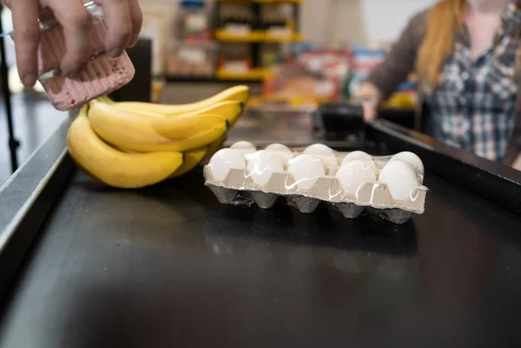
how far away is the yellow banana at 154,129 from the cardboard egg tray at 319,194
Tell me briefly.
Close to 22.5 cm.
Looking at the yellow banana at 154,129, how wide is it? Answer in a sentence.
I'd estimate 4.0 cm.
Work out how long the cardboard egg tray at 319,194 is. Answer in a sentence.
It comes to about 23.3 cm.
how wide is the pink meat, more than 4 cm? True or false?
True.
I need the actual distance from the white egg at 399,180 to the pink meat at 89,77, not the on-screen one. Answer in a sentence.
It's about 33.8 cm.
